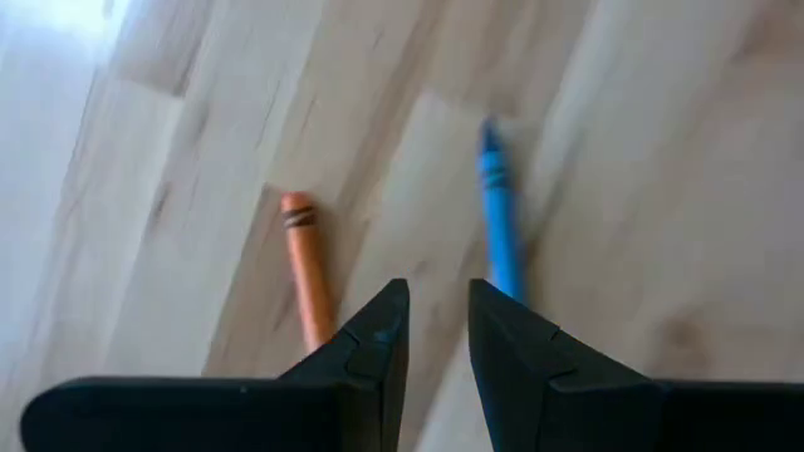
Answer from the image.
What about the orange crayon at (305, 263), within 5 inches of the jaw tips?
yes
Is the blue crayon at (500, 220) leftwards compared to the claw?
no
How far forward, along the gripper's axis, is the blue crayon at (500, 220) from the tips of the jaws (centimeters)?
2.6 centimeters
